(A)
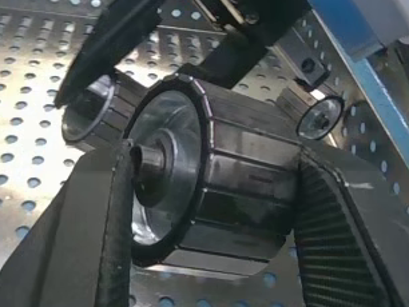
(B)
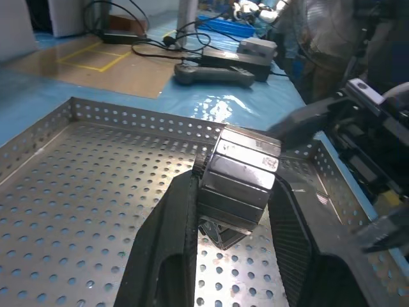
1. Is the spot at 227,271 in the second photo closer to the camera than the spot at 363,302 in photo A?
no
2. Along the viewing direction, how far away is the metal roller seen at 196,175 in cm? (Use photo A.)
9.5cm
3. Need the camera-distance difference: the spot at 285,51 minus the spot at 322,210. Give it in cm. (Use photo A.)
15.4cm
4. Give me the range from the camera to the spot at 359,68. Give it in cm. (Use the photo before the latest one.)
35.1cm
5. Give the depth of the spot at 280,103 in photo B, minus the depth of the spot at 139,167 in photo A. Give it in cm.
48.4cm
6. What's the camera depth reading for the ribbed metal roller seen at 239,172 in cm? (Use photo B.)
8.6cm
